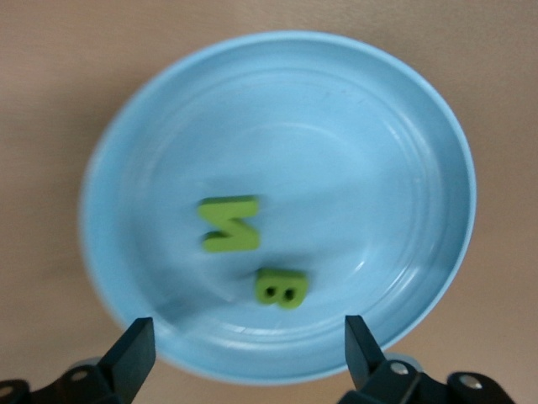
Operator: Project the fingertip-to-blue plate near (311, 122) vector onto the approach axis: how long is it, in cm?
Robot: 1.1cm ahead.
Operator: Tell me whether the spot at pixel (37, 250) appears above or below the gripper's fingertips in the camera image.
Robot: In the camera image, the spot at pixel (37, 250) is above the gripper's fingertips.
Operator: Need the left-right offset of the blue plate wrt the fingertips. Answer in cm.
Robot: Just about 3.1cm right.
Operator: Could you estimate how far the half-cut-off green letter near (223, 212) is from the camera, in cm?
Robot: Depth: 17.2cm.
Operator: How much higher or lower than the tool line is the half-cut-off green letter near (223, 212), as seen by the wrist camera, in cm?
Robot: Offset is 5.4cm up.
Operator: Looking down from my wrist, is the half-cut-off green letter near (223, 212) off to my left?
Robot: Yep
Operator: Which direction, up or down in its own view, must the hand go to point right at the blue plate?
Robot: Head up to aim at the blue plate.
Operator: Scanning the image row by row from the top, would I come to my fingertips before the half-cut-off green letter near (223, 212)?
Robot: Nope.
